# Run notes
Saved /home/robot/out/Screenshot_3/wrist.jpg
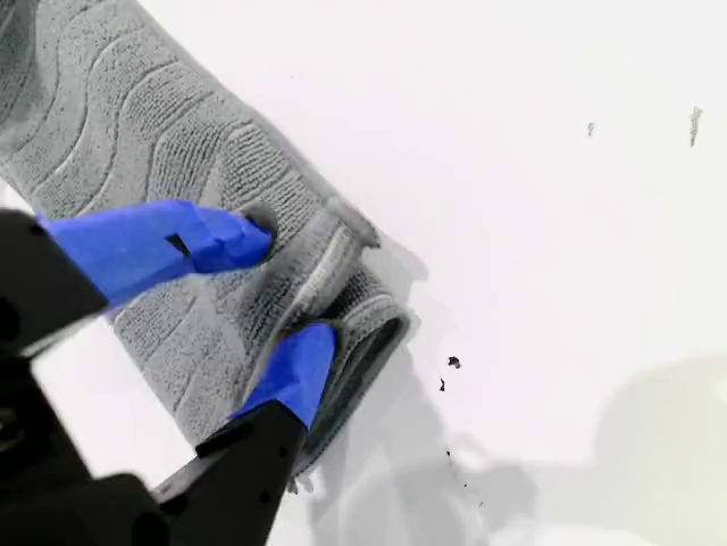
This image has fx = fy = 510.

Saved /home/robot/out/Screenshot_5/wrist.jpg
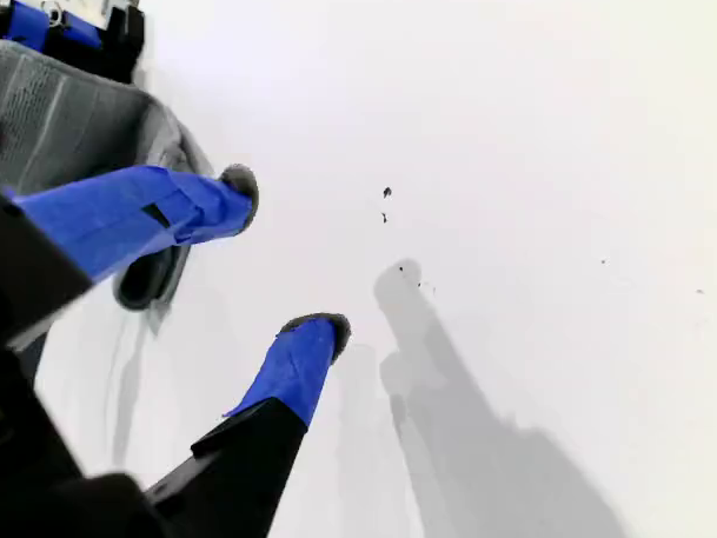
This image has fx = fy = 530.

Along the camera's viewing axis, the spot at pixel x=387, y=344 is 5.9 in out.
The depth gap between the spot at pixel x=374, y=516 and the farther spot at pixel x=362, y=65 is 1.8 in.
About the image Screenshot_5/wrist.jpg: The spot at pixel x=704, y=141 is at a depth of 3.7 in.
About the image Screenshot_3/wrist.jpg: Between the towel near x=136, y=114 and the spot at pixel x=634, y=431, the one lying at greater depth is the towel near x=136, y=114.
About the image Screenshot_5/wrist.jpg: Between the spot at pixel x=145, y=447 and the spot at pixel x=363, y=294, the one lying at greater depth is the spot at pixel x=145, y=447.
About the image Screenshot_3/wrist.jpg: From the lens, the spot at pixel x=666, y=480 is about 5.1 in away.
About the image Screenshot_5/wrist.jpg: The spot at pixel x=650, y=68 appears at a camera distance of 4.1 in.
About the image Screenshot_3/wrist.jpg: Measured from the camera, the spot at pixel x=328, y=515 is 7.3 in away.
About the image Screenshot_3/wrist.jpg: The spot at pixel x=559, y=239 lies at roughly 5.7 in from the camera.
